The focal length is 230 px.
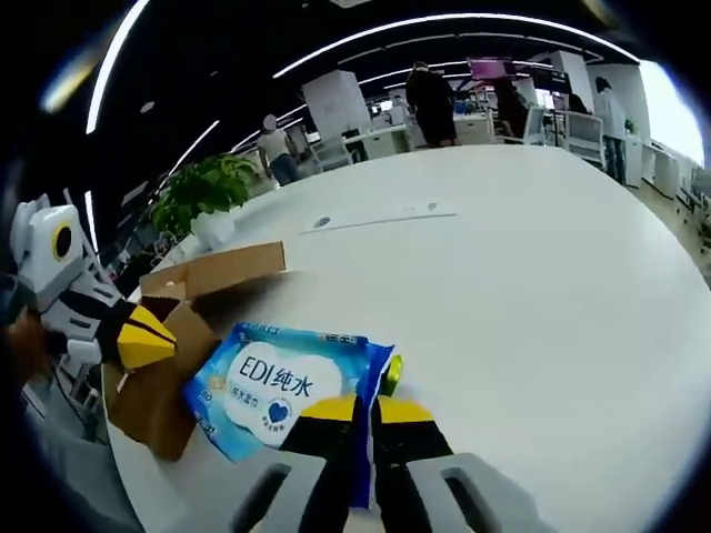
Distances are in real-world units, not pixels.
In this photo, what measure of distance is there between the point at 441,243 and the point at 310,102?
584.2 cm

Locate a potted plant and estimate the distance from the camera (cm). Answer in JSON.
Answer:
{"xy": [206, 187], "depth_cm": 52.7}

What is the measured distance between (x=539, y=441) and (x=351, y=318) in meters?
0.19

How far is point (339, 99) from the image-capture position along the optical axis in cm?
404.0

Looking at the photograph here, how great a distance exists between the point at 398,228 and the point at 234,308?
0.27m

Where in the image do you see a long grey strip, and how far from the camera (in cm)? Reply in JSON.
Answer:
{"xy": [372, 217], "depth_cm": 39.3}

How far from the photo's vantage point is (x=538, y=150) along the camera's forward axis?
505mm

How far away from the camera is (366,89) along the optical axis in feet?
15.58

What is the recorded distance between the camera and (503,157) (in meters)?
0.50

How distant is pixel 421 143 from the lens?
8.302 feet

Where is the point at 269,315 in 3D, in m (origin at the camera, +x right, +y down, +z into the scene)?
(-0.117, 0.037, 0.269)

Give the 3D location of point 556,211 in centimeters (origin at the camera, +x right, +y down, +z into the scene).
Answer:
(27.9, -10.8, 24.7)

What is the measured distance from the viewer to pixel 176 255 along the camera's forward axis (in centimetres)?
63.7

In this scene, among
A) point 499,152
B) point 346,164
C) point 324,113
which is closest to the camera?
point 499,152

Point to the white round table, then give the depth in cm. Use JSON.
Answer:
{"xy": [534, 289], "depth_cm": 17.3}

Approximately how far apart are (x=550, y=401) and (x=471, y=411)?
56mm

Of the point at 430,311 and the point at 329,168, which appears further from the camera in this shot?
the point at 329,168

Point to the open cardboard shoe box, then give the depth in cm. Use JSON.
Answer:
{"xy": [183, 333], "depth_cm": 17.6}

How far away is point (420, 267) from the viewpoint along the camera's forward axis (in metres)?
0.25

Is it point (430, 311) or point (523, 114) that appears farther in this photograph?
point (523, 114)

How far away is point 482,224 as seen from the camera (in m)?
0.28
